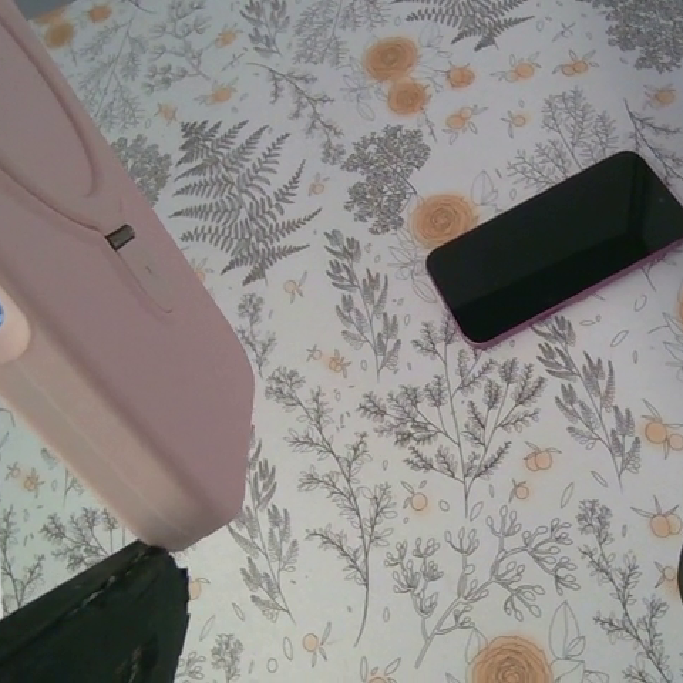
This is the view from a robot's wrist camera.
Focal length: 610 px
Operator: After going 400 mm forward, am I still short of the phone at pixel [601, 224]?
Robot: no
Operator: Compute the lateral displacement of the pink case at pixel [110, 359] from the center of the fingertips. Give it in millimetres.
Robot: Probably 52 mm left.
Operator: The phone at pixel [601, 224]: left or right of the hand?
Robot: Right, judging by the image.
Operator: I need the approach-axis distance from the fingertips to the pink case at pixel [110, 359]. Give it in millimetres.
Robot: 10 mm forward.
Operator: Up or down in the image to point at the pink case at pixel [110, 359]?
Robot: I'd say up.
